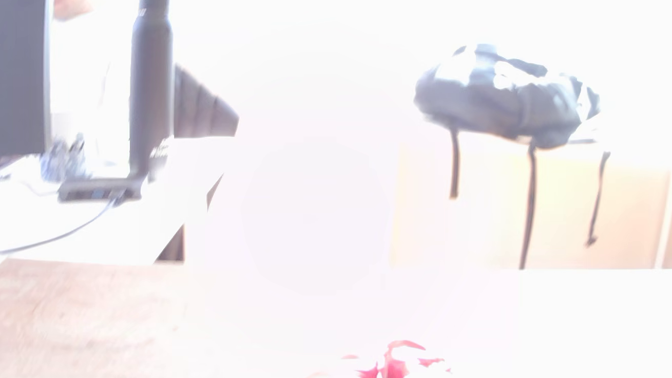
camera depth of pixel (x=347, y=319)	48.3 cm
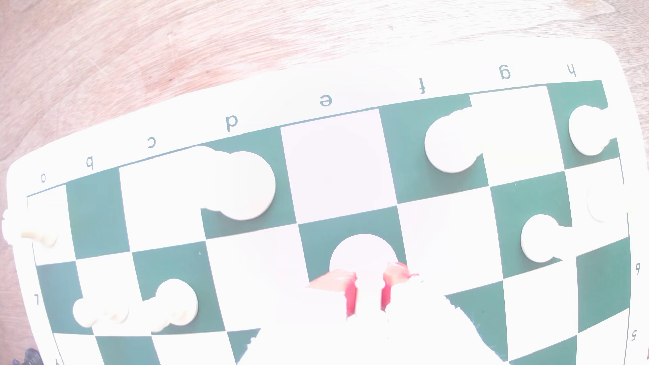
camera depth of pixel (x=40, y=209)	15.9 cm
